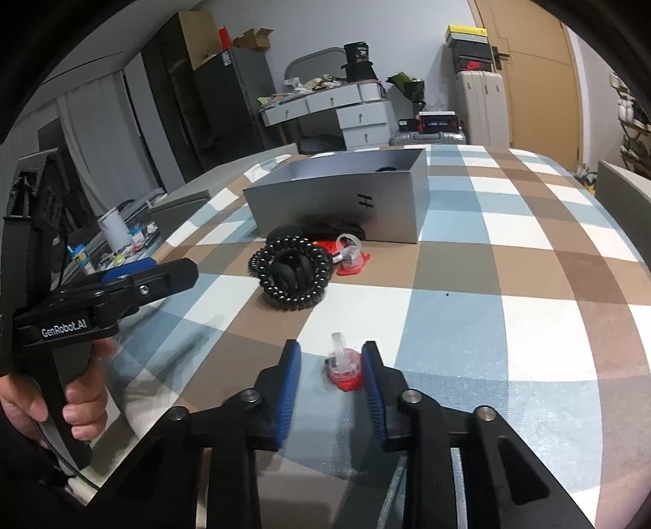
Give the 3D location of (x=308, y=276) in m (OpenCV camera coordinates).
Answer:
(-0.016, -0.005, 0.172)

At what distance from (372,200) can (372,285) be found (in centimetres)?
7.2

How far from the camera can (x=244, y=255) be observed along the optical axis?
0.27 m

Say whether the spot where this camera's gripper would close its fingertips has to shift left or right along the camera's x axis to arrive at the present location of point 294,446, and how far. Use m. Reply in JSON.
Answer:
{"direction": "left", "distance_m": 0.019}

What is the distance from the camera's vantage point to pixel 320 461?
95 millimetres

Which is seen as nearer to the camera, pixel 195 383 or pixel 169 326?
pixel 195 383

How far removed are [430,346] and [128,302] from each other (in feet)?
0.53

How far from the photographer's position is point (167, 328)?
0.655 ft

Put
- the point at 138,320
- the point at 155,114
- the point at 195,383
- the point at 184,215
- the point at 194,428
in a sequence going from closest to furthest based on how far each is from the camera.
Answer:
the point at 194,428
the point at 195,383
the point at 138,320
the point at 184,215
the point at 155,114

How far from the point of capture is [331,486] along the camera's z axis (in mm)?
84

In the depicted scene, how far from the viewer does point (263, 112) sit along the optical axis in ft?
5.33

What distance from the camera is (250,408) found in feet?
0.23

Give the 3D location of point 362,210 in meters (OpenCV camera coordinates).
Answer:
(0.026, -0.062, 0.208)

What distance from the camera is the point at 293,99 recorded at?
1.50 meters

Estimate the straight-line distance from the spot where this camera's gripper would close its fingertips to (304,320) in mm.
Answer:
46

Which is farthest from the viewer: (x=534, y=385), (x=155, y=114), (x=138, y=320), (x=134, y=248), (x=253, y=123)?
(x=155, y=114)

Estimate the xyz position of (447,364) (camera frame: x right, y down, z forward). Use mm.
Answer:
(61, 43, 118)

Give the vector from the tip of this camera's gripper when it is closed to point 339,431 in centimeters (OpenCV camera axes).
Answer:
(0.3, 3.5, -2.4)

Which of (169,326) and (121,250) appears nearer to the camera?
(169,326)

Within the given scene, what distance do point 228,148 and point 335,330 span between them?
237.0 cm

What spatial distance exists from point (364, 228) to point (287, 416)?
0.577 feet

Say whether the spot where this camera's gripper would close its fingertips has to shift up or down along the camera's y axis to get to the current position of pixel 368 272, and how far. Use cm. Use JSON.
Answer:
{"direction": "up", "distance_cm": 4.5}

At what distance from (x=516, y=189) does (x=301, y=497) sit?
38.0cm

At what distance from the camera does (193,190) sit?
54.4 cm

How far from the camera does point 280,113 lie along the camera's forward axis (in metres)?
1.59

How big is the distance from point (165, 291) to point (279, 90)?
2.51m

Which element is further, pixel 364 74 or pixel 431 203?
pixel 364 74
